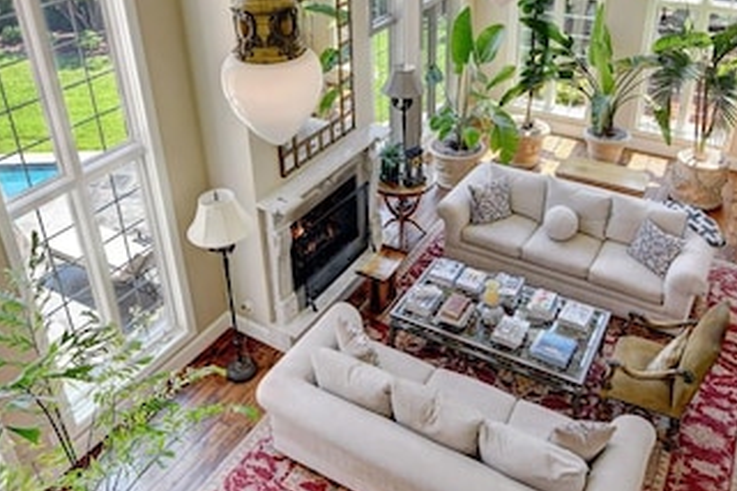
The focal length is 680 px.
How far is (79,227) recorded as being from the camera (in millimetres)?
4601

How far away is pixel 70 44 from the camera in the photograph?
13.7ft

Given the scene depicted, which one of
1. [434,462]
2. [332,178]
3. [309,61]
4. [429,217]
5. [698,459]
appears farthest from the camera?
[429,217]

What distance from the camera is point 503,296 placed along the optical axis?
18.4 ft

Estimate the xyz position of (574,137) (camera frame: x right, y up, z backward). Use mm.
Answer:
(2786, 1478, -9005)

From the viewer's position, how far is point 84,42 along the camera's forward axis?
4.24 metres

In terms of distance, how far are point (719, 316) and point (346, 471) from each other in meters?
2.70

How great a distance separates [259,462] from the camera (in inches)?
198

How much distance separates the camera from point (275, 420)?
4818mm

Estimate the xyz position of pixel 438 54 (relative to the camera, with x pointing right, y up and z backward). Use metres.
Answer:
(0.88, 2.39, -8.22)

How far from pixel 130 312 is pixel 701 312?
465cm

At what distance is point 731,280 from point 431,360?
3.04 m

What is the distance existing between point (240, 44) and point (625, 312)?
4.73 m

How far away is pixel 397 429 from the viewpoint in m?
4.28

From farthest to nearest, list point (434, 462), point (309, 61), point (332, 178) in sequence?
point (332, 178), point (434, 462), point (309, 61)

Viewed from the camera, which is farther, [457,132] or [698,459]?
[457,132]

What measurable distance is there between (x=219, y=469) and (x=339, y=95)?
9.73 feet

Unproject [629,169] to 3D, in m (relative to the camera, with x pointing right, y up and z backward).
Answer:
(3.00, 0.89, -7.68)

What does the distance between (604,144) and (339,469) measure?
207 inches

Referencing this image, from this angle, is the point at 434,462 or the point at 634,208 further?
the point at 634,208

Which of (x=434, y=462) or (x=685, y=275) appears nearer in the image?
(x=434, y=462)

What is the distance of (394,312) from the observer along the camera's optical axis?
5.56 meters

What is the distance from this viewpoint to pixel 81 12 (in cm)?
416
